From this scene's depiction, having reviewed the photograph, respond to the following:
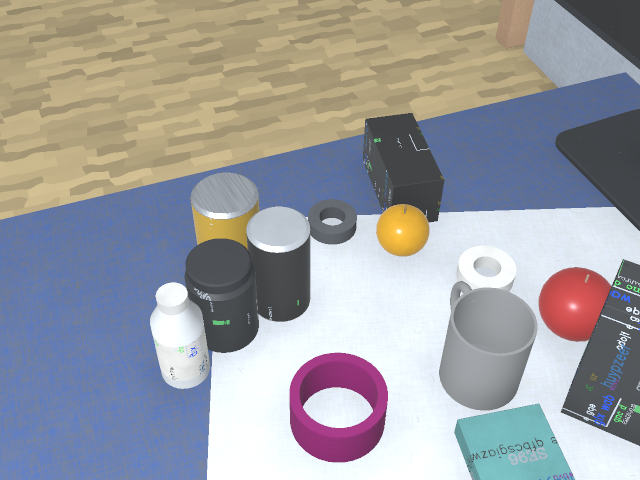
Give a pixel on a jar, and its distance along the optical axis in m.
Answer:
(224, 293), 0.795 m

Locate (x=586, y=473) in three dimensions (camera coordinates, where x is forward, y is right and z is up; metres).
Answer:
(0.775, 0.256, -0.225)

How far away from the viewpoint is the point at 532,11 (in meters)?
2.524

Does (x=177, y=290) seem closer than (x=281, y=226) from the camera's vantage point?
Yes

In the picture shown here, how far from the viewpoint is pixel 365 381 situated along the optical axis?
80.9cm

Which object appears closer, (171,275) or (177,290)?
(177,290)

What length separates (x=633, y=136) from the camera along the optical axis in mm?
1113

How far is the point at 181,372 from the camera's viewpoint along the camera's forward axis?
32.08 inches

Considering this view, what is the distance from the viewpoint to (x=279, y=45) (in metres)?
2.650

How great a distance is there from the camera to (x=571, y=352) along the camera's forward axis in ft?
2.863

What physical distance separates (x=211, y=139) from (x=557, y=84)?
1081mm

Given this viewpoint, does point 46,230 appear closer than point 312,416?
No

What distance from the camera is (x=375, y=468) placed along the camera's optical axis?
30.55 inches

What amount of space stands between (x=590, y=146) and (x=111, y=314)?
66.7 centimetres

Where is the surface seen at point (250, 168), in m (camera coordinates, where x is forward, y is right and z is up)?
(1.075, -0.093, 0.095)

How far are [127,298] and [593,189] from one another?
60.7cm

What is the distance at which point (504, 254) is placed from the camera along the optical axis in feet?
3.101

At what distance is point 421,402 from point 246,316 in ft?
0.658
